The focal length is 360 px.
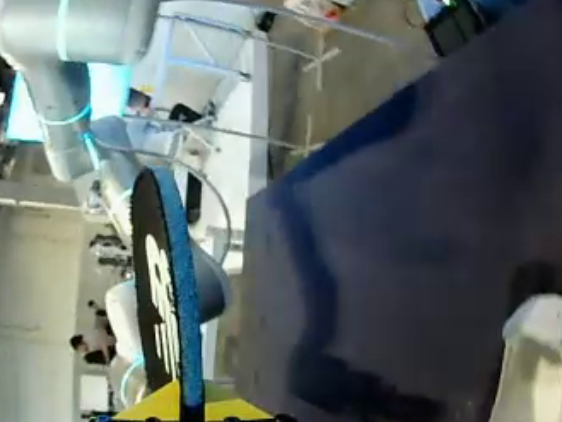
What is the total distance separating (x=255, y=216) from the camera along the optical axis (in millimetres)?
1022

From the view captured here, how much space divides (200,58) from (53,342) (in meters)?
6.50

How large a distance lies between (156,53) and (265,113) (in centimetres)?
127.8

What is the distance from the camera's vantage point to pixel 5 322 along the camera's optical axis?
570.3 centimetres

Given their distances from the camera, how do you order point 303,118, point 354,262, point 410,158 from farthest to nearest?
1. point 303,118
2. point 354,262
3. point 410,158

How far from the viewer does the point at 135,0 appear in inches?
11.40

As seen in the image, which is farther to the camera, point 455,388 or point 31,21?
point 455,388

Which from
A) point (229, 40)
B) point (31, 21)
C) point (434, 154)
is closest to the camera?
point (31, 21)

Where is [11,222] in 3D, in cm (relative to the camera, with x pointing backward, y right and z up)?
(-598.9, -553.7, -14.8)

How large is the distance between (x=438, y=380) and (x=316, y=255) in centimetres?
36.3

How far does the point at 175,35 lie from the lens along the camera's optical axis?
3.05m

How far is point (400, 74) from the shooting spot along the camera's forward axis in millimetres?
1605

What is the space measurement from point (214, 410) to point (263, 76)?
332.1cm

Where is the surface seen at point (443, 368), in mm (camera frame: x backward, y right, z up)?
(-386, 210, -183)

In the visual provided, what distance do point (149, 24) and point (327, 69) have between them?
2.12 m

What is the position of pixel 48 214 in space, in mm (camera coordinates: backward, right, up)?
(-6363, -4748, 5)

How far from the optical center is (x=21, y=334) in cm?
583.6

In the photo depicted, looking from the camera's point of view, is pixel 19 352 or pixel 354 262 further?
pixel 19 352

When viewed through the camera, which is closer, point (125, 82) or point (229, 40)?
point (125, 82)

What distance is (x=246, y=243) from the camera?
1.05 meters

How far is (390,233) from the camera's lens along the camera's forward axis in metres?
0.53

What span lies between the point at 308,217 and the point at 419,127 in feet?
1.08

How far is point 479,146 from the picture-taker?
396mm
